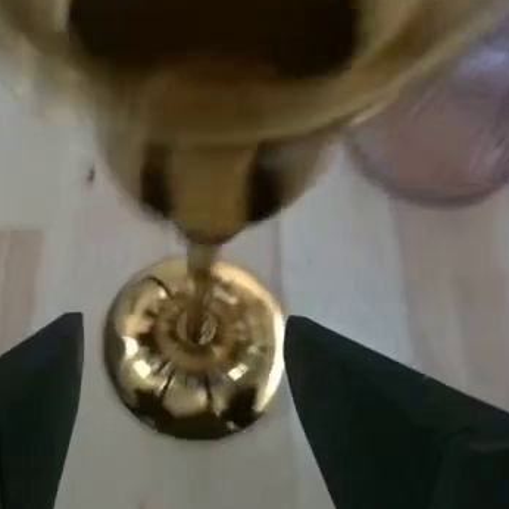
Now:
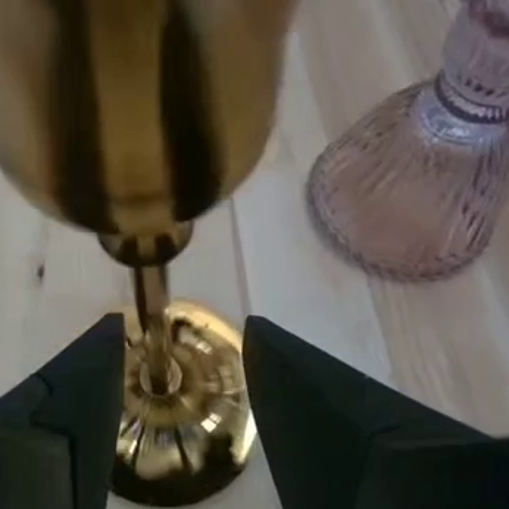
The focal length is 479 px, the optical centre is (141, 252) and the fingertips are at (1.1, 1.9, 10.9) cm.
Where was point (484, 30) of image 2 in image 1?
out of view
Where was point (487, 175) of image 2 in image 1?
out of view
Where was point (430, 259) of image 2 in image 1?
[454, 185]
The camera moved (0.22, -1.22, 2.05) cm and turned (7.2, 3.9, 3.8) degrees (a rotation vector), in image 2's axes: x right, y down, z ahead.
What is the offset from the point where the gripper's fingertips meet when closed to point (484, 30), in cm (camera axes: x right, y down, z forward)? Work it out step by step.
In image 1: out of view, so can't triangulate
Depth: about 11.1 cm
Right of the camera: about 8.1 cm
Down from the camera: about -5.2 cm
From the fingertips = (right, down, depth) - fingertips = (8.1, -5.2, 11.1) - (1.1, 1.9, 10.9) = (7.0, -7.1, 0.2) cm
Between the fingers? no
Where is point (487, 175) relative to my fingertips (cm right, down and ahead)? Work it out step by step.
In image 1: out of view, so can't triangulate
Depth: about 14.5 cm
Right of the camera = (x - centre x) * depth / focal length = (487 - 141) * 14.5 / 479 = 10.5 cm
Down from the camera = (y - centre y) * depth / focal length = (175 - 252) * 14.5 / 479 = -2.3 cm
From the fingertips = (right, down, depth) - fingertips = (10.5, -2.3, 14.5) - (1.1, 1.9, 10.9) = (9.4, -4.2, 3.6) cm
Between the fingers? no
